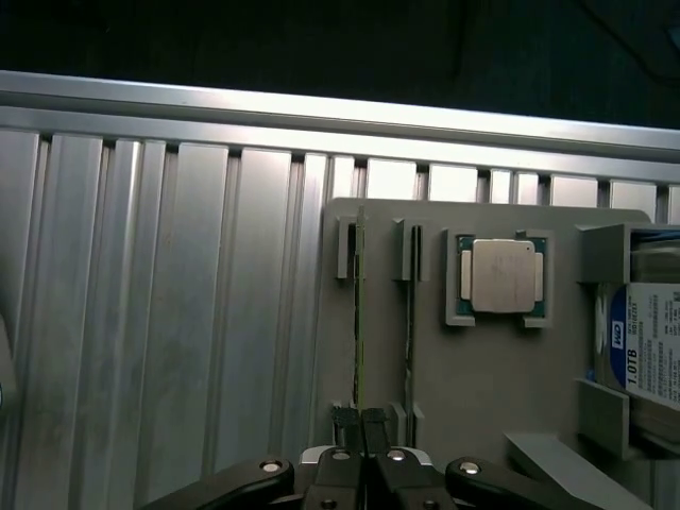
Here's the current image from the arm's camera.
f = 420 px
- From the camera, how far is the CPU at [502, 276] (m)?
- 0.242 m.
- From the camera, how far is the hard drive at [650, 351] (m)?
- 0.206 m.
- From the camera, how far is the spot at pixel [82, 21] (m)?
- 1.081 m.
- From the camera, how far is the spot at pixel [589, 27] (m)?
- 1.176 m.
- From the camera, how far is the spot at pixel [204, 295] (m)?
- 0.258 m.
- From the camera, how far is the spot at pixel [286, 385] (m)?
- 0.257 m.
